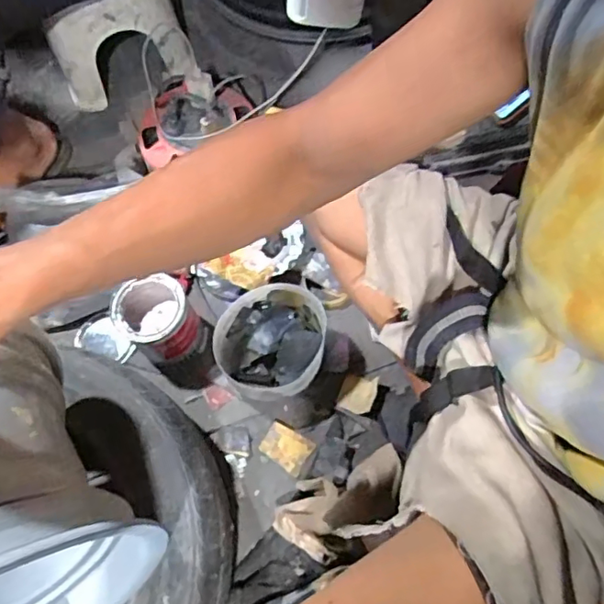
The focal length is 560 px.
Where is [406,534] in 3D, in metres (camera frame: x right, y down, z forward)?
(0.080, 0.178, 0.428)

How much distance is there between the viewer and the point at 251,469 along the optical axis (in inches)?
31.45

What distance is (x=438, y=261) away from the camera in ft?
1.930

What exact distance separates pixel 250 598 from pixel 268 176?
588 millimetres

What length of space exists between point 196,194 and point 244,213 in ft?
0.123

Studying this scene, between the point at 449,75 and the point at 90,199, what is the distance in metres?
0.614

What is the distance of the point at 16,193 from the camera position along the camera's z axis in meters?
0.786

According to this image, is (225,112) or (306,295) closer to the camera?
(306,295)

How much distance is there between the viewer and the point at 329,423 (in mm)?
822

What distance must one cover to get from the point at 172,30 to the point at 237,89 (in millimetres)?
173

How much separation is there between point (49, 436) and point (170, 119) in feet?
1.939

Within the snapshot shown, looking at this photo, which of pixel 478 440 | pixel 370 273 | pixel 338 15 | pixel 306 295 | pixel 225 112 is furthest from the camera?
pixel 225 112

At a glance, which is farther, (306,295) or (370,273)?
(306,295)

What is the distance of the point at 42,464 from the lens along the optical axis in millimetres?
455

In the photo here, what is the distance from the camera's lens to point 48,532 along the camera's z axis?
0.381 metres

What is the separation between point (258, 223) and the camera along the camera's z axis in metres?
0.418

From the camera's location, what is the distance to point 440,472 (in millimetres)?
492

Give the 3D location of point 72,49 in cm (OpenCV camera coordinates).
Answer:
(-39.9, -44.1, 97.3)

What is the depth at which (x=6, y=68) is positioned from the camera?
1071 mm

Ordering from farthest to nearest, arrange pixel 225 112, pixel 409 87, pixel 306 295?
pixel 225 112 → pixel 306 295 → pixel 409 87

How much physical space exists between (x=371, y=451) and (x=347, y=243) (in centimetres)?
29.8

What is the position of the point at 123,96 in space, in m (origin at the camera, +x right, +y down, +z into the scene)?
(-0.337, -0.387, 1.053)
